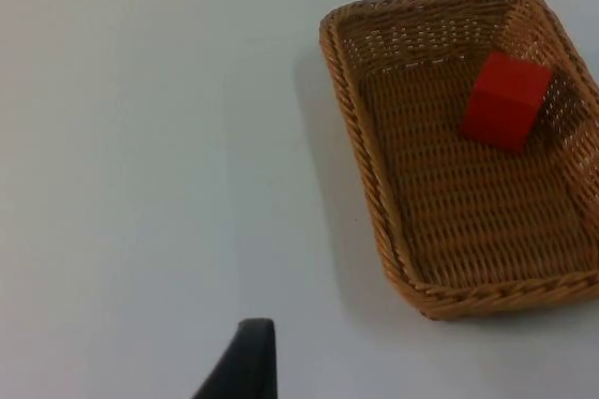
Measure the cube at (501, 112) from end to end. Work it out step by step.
True size ~ 6.7 cm
Endpoints: (491, 143), (519, 60)
Size in pixels = sqrt((519 - 491)**2 + (143 - 60)**2) = 88 px
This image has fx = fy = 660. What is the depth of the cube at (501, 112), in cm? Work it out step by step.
Distance = focal length * true size / size in pixels = 660 * 6.7 / 88 = 50.2 cm
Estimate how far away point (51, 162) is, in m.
0.552
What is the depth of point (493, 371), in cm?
41.6
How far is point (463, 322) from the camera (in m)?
0.438
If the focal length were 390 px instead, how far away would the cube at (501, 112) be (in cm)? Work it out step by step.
Distance = focal length * true size / size in pixels = 390 * 6.7 / 88 = 29.7 cm
